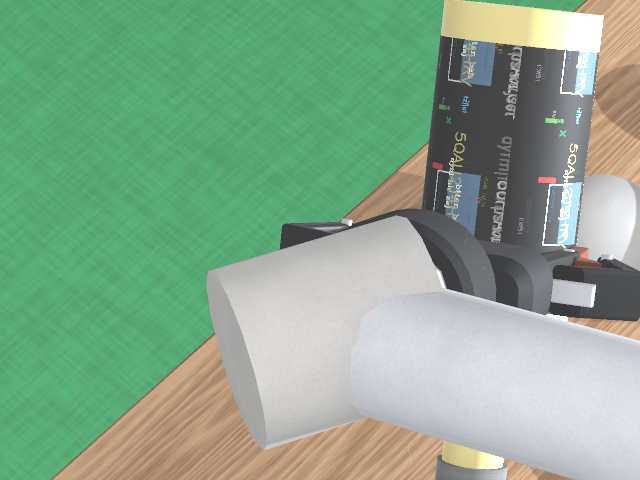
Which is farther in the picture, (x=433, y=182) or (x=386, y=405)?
(x=433, y=182)

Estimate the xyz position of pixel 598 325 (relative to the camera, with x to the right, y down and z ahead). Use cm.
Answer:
(15.2, 4.7, 118.7)

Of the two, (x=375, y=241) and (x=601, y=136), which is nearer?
(x=375, y=241)

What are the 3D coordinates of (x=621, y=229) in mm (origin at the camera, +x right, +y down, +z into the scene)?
(158, -6, 1146)

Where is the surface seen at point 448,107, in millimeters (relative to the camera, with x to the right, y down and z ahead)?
(52, -54, 887)

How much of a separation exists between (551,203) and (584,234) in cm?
27.1

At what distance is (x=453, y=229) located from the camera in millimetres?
752

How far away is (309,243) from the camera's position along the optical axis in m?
0.667

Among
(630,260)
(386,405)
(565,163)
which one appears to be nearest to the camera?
(386,405)

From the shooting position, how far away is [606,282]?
0.816 meters

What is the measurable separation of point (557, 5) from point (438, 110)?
1475mm

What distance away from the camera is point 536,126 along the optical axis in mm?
874

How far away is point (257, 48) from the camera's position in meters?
2.304

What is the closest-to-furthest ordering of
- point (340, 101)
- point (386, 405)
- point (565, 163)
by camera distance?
point (386, 405) < point (565, 163) < point (340, 101)

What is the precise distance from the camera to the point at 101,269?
214.8 cm

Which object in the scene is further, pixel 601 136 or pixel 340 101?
pixel 340 101

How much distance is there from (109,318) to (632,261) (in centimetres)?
103.6

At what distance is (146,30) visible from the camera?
91.15 inches

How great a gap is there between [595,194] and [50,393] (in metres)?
1.014

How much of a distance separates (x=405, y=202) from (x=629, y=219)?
141 mm

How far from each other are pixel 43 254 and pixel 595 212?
109.2 centimetres

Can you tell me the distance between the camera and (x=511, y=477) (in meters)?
1.135

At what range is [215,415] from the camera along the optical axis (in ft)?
3.784
